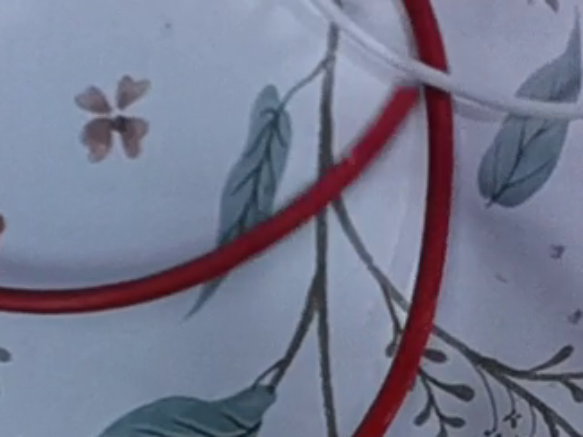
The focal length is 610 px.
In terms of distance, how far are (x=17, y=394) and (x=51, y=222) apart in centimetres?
2.9

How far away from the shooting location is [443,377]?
0.087 m

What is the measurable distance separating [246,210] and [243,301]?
0.50 inches

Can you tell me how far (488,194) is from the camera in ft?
0.261

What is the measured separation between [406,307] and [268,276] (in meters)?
0.020

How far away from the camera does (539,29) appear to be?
0.244ft

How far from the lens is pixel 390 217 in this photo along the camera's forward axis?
0.262 ft

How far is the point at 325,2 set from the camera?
72 millimetres

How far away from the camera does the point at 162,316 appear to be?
0.268 ft

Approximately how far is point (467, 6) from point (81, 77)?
5.0cm

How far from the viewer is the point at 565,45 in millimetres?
75

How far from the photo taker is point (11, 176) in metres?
0.076

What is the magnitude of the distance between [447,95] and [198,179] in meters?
0.034

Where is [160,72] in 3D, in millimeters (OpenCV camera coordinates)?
(-16, -18, 74)

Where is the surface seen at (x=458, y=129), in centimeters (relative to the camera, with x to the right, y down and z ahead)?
(2.2, -1.2, 7.7)

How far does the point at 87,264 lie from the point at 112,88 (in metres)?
0.024

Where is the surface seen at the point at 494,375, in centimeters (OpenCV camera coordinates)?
(3.1, 2.3, 8.7)

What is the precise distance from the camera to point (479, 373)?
87 millimetres
